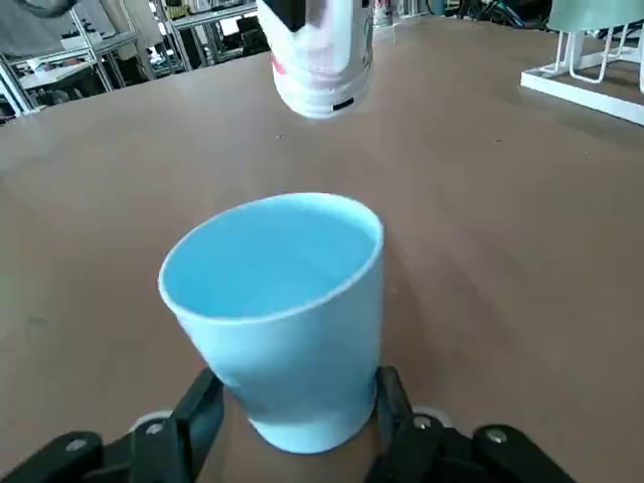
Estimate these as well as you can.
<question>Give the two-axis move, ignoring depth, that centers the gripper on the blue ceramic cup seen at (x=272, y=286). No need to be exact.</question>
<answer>It needs 2 centimetres to the left and 3 centimetres up.</answer>
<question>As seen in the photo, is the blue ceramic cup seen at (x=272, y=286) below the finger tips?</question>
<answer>No.</answer>
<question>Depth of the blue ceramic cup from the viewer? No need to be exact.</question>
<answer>Around 18 centimetres.</answer>
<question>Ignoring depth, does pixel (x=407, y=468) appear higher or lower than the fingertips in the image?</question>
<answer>Pixel (x=407, y=468) is lower in the image.</answer>
